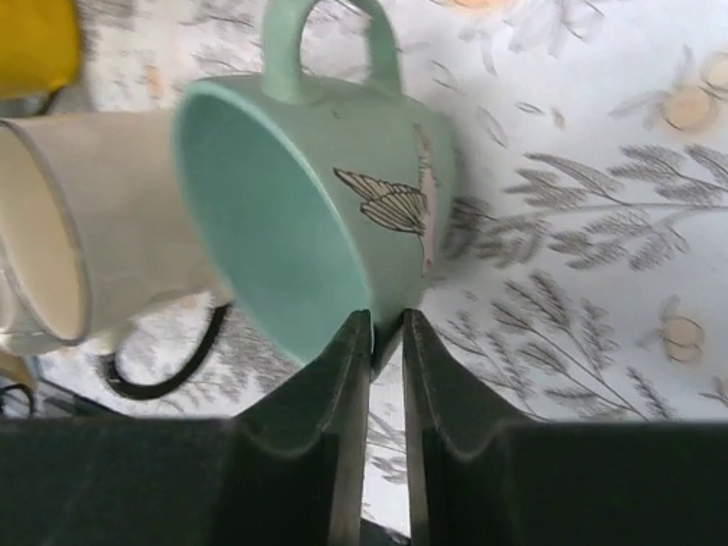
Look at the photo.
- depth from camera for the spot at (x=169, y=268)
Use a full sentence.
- Seen from the camera, the spot at (x=169, y=268) lies at a depth of 22.3 centimeters.
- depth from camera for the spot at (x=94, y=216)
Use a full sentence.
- Seen from the camera, the spot at (x=94, y=216) lies at a depth of 19.6 centimeters.
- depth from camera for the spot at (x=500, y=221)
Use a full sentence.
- Seen from the camera, the spot at (x=500, y=221) lies at a depth of 18.0 centimeters.
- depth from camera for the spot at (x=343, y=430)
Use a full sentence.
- Seen from the camera, the spot at (x=343, y=430) lies at a depth of 7.4 centimeters.
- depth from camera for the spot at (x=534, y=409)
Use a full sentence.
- Seen from the camera, the spot at (x=534, y=409) lies at a depth of 19.4 centimeters.
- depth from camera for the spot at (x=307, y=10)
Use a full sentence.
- Seen from the camera, the spot at (x=307, y=10) lies at a depth of 12.2 centimeters.
